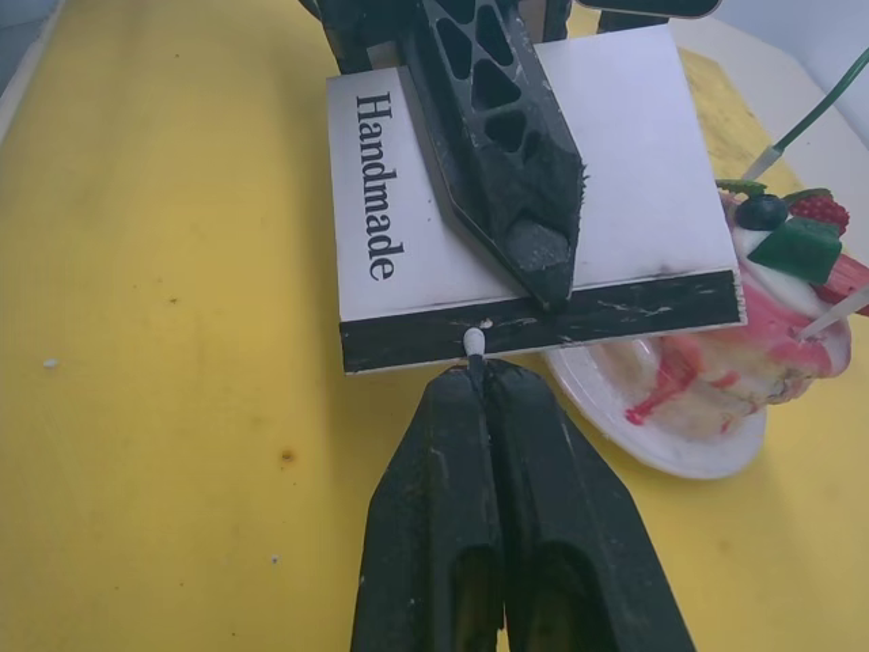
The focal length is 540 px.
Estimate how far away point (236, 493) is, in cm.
14.1
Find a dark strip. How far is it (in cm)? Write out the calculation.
Pixel: (686, 302)
Opposite edges: (342, 347), (736, 296)
Apparent size = √((736 − 342)² + (347 − 296)²) = 397 px
Physical size ≈ 8.4 cm
Depth = focal length × physical size ÷ apparent size = 540 × 8.4 ÷ 397 = 11.4 cm
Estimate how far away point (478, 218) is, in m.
0.111
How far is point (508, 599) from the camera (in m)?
0.065
